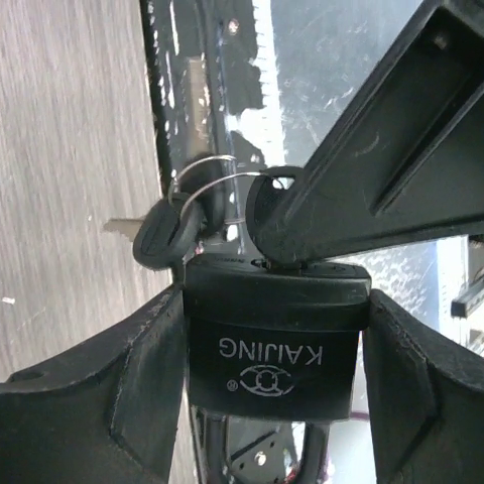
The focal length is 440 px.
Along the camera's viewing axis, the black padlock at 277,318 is 13 cm out.
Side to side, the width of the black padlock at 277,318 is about 5 cm.
